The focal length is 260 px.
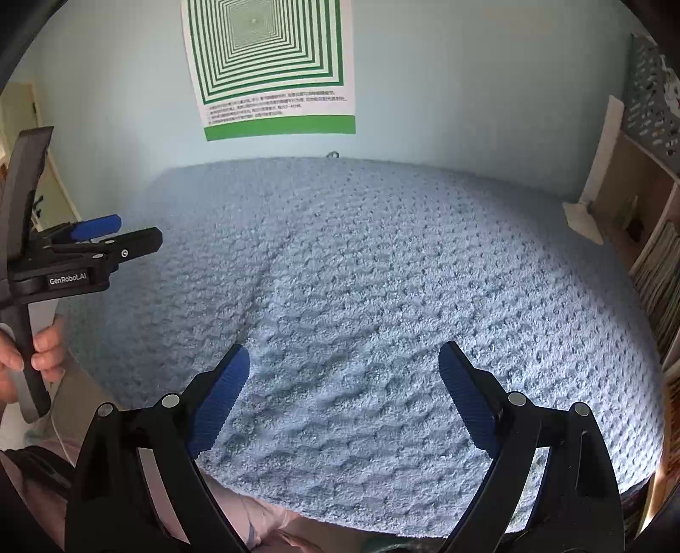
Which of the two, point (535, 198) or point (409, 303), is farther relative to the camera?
point (535, 198)

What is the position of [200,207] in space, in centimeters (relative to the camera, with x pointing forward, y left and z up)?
(51.7, 32.7, 15.8)

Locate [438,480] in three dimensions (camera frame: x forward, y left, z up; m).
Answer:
(0.181, -0.090, -0.194)

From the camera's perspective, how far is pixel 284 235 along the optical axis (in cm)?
42.7

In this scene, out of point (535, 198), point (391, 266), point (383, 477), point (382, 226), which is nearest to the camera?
point (383, 477)

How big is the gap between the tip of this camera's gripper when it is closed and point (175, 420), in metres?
0.088

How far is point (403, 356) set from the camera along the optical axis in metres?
0.277

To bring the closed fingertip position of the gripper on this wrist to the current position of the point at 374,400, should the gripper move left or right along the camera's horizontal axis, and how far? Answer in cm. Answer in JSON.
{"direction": "right", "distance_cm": 3.0}

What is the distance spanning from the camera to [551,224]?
42.6 centimetres

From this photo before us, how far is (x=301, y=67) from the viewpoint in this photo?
476 mm

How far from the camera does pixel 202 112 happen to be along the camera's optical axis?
0.602 meters

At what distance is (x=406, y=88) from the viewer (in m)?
0.466

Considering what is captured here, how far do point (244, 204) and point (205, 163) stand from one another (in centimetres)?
40.0

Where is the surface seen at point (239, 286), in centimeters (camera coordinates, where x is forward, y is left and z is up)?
(35.4, 14.9, -1.4)

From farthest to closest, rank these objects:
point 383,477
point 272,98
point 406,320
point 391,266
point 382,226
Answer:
point 272,98 → point 382,226 → point 391,266 → point 406,320 → point 383,477

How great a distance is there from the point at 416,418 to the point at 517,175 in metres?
0.624

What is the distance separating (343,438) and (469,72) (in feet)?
2.244

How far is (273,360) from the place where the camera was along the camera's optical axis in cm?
27.9

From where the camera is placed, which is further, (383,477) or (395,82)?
(395,82)

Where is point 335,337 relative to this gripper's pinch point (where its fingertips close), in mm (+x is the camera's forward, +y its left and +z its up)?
(168, 11, -34)

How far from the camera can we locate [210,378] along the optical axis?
85 millimetres

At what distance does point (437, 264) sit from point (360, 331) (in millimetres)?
156

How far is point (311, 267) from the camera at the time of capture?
0.373 metres

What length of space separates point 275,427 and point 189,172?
31.30 inches

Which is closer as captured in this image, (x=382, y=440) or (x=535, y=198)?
(x=382, y=440)

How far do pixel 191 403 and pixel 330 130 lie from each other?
667mm

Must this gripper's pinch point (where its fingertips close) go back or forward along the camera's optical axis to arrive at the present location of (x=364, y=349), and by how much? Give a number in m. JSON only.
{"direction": "forward", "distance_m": 0.152}
